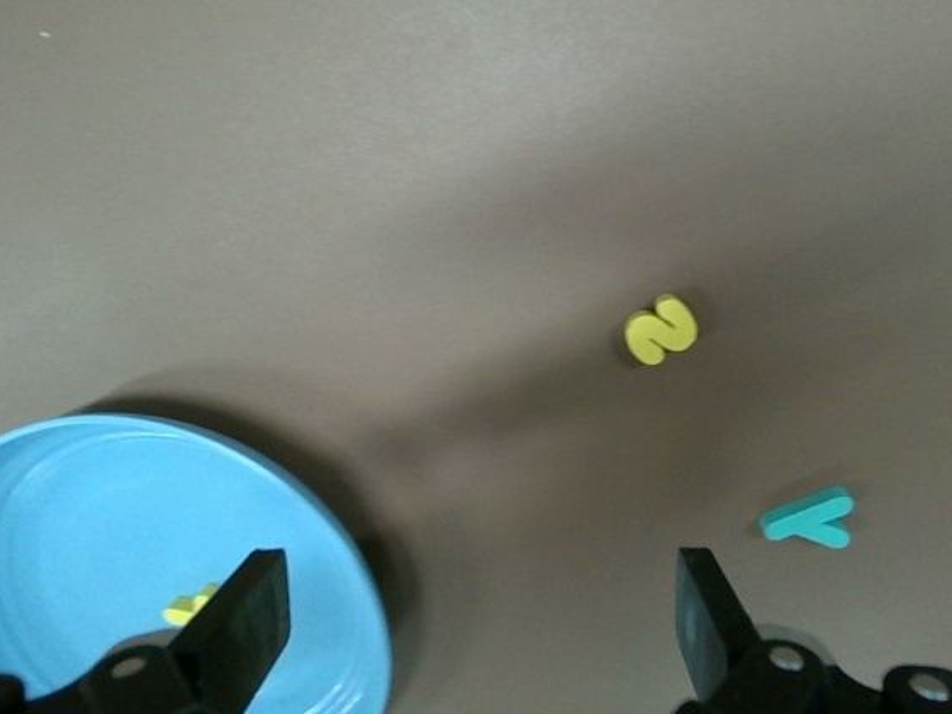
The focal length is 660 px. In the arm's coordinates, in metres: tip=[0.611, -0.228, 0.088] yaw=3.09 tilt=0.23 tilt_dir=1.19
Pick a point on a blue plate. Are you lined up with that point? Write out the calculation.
Blue plate: at (111, 514)
Going straight down, the gripper lands at: (517, 401)
Error right in the picture: about -0.173 m
Error up in the picture: about -0.050 m
Picture right, in the arm's axes = (cos(yaw), sin(yaw)) = (cos(3.09), sin(3.09)) = (-0.999, 0.052)
Picture up, in the arm's axes = (-sin(yaw), cos(yaw)) = (-0.052, -0.999)
Move = error right * picture right + error up * picture up = -0.173 * (-0.999, 0.052) + (-0.050) * (-0.052, -0.999) = (0.175, 0.041) m
Target = tip + move = (0.611, -0.228) + (0.175, 0.041) = (0.786, -0.187) m
Distance to move = sqrt(0.175^2 + 0.041^2) = 0.180 m
Lined up (within 0.02 m)? 0.180 >= 0.02, so no
